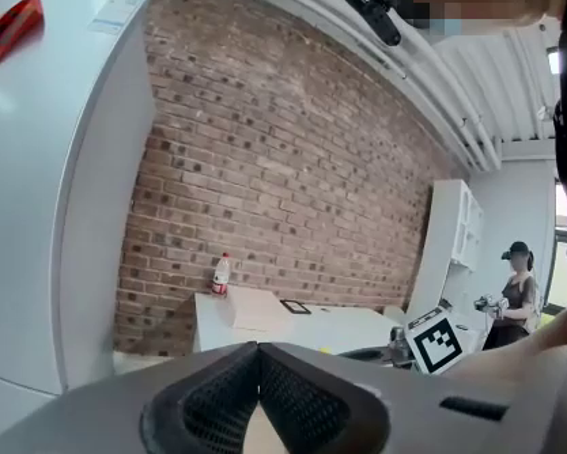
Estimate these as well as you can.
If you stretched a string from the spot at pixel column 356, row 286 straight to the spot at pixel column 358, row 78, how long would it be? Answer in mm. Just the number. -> 1464
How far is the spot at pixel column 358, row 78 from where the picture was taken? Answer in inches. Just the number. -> 51.0
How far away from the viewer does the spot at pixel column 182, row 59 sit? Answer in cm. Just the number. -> 77.3
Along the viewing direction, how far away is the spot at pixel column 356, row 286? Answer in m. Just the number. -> 1.380
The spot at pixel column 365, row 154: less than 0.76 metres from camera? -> no
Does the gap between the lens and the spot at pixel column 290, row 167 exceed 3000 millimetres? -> no
